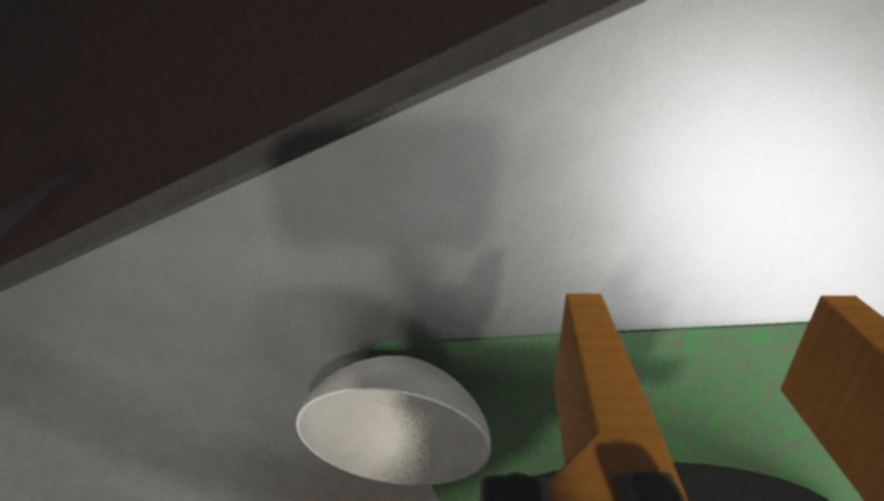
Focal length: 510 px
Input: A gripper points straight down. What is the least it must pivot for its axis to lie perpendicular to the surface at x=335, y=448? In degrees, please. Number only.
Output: 73
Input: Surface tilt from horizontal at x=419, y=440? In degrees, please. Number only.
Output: 50
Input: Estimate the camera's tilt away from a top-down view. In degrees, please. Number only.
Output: 43
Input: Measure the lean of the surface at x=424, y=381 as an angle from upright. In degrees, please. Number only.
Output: 19
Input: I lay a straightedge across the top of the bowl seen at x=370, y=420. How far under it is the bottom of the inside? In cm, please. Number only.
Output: 2.8
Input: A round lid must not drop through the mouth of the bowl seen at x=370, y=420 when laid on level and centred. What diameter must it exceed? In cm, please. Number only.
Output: 8.1
